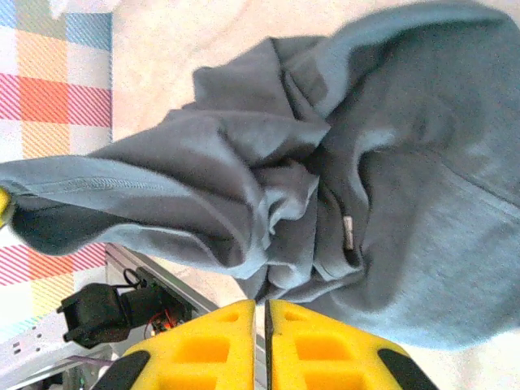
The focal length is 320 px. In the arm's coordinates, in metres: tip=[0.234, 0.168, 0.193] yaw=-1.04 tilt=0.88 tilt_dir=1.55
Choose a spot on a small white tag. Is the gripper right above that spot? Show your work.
Small white tag: pixel (347, 219)
Going straight down, the gripper lands at: (429, 244)
Offset right in the image: about -0.071 m
Offset up in the image: about 0.008 m
Image right, in the arm's axes = (cos(yaw), sin(yaw)) = (cos(-1.04), sin(-1.04)) = (0.506, -0.862)
Image up, in the arm's axes = (-sin(yaw), cos(yaw)) = (0.862, 0.506)
Move = offset right * image right + offset up * image up = -0.071 * (0.506, -0.862) + 0.008 * (0.862, 0.506) = (-0.029, 0.065) m
Goal = tip + move = (0.234, 0.168) + (-0.029, 0.065) = (0.205, 0.233) m
Distance to move = sqrt((-0.029)^2 + 0.065^2) = 0.071 m
Lined up (within 0.02 m)? 0.071 >= 0.02, so no
